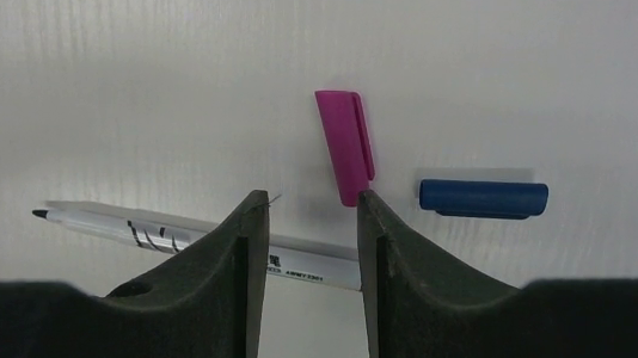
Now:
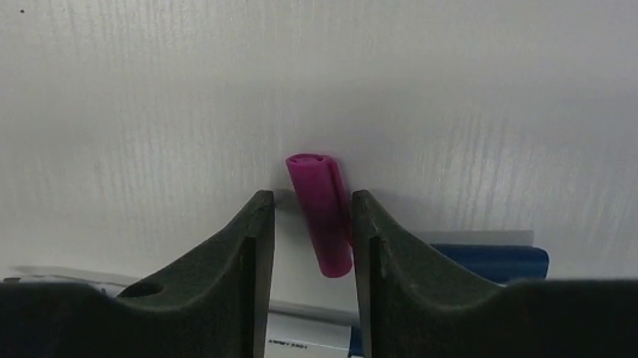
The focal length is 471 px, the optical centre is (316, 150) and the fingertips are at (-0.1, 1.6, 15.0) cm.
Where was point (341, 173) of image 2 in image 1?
[361, 108]
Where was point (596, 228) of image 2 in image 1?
[593, 165]
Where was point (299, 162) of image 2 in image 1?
[325, 91]
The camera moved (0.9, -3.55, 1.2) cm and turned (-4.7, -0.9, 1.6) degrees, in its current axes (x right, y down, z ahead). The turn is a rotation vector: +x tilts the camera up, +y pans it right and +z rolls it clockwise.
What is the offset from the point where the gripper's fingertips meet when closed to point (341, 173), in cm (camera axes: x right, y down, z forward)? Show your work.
Match in image 1: (361, 108)
Lens distortion: small
Without the rotation = (361, 108) rotated by (4.7, 0.9, -1.6) degrees = (367, 67)
Parallax in y = 67 - 173 = -106 px
Pixels from centre = 67 - 150 = -83 px
Depth = (focal length * move down - pixels from centre * move ahead) / parallax = (471 * (-3.55) - (-83) * 1.2) / (-106) = (-1672.05 - (-99.6)) / (-106) = -1572.45 / (-106) = 14.8 cm
Right of the camera = (x - centre x) * depth / focal length = (341 - 316) * 14.8 / 471 = 0.8 cm
Down from the camera = (y - centre y) * depth / focal length = (173 - 150) * 14.8 / 471 = 0.7 cm
From the fingertips = (right, down, depth) - fingertips = (0.8, 0.7, 14.8) - (-0.1, 1.6, 15.0) = (0.9, -0.9, -0.2) cm
If I closed now, would that point be between the fingertips? maybe
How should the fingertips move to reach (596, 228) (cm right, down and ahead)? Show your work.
Match in image 1: (593, 165)
Lens distortion: small
Without the rotation = (593, 165) rotated by (4.7, 0.9, -1.6) degrees = (603, 118)
Parallax in y = 118 - 228 = -110 px
Pixels from centre = 118 - 150 = -32 px
Depth = (focal length * move down - pixels from centre * move ahead) / parallax = (471 * (-3.55) - (-32) * 1.2) / (-110) = (-1672.05 - (-38.4)) / (-110) = -1633.65 / (-110) = 14.9 cm
Right of the camera = (x - centre x) * depth / focal length = (596 - 316) * 14.9 / 471 = 8.9 cm
Down from the camera = (y - centre y) * depth / focal length = (228 - 150) * 14.9 / 471 = 2.5 cm
From the fingertips = (right, down, depth) - fingertips = (8.9, 2.5, 14.9) - (-0.1, 1.6, 15.0) = (9.0, 0.9, -0.1) cm
If I closed now, would that point be between the fingertips? no
